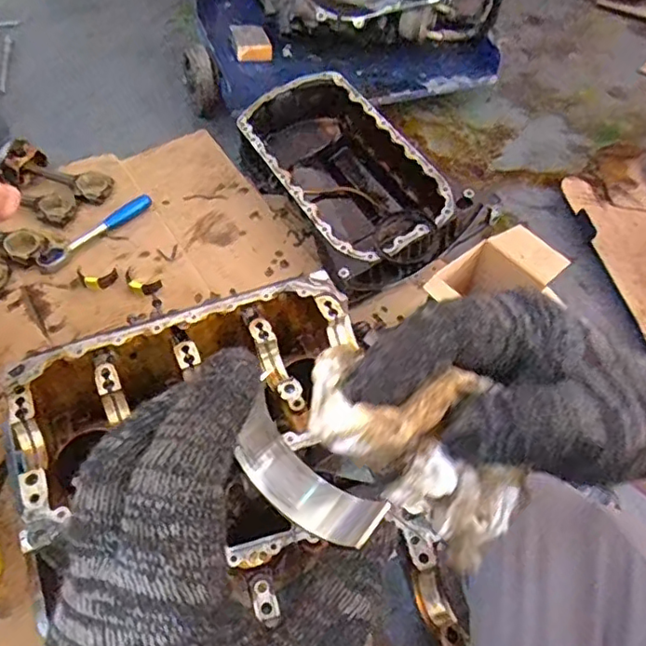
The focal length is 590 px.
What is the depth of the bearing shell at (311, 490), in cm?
21.5
